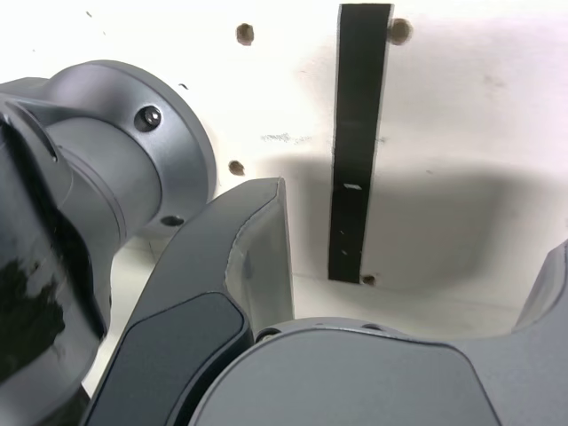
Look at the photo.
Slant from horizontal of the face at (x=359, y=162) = 0°
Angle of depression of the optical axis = 53°
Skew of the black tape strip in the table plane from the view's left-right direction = 88°
